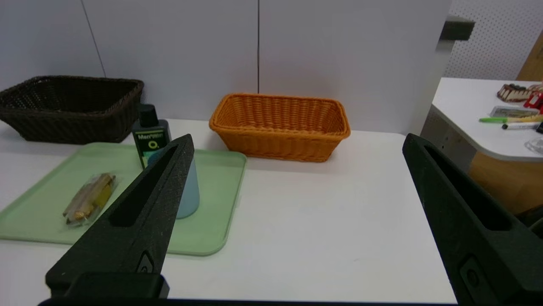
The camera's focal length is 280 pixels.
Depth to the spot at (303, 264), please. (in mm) Its depth is about 397 millimeters.
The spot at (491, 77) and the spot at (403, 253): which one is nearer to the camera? The spot at (403, 253) is in front.
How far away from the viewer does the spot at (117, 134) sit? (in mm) The camera is 639 millimeters from the spot at (117, 134).
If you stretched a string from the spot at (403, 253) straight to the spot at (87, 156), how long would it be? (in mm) 650 millimeters
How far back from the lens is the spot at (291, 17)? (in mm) The depth is 603 millimeters.
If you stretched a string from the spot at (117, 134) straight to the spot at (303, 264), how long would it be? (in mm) About 517 millimeters apart.
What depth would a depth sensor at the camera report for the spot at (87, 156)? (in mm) Approximately 598 millimeters.
